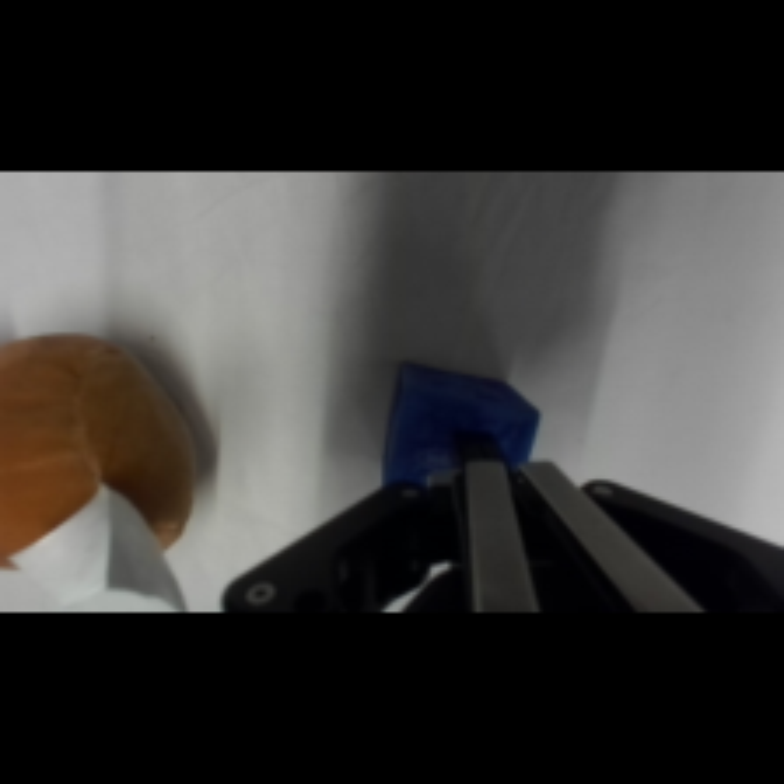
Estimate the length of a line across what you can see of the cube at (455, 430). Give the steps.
True span ≈ 5.5 cm
Opposite edges: (389, 424), (532, 437)
Span in pixels = √((532 - 389)² + (437 - 424)²) = 144 px
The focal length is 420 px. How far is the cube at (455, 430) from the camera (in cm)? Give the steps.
Depth = focal length · true span / span in pixels = 420 · 5.5 / 144 = 16.0 cm
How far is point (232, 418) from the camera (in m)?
0.215
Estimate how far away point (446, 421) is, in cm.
16.3
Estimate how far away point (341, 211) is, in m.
0.195
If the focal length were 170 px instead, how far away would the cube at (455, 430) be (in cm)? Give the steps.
Depth = focal length · true span / span in pixels = 170 · 5.5 / 144 = 6.5 cm
